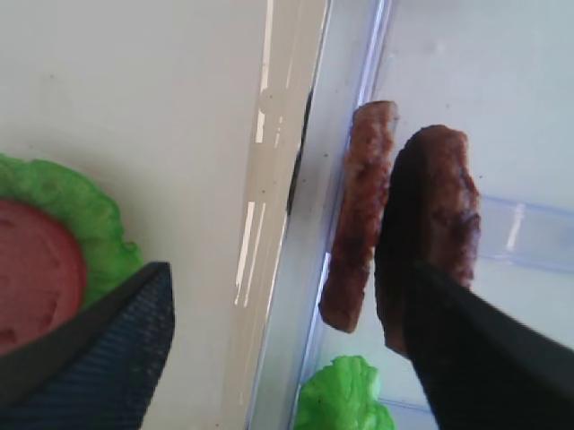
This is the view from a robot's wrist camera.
The camera sees the meat patty near (368, 165) at a depth of 5.3 inches.
For the TCP to aim directly at the meat patty near (368, 165), the required in-plane correction is 1.0 inches right and 1.1 inches up.
The forward offset of the tomato slice from the gripper's fingertips along the gripper's axis is 3.2 inches.
Relative to the end effector, the tomato slice falls on the left.
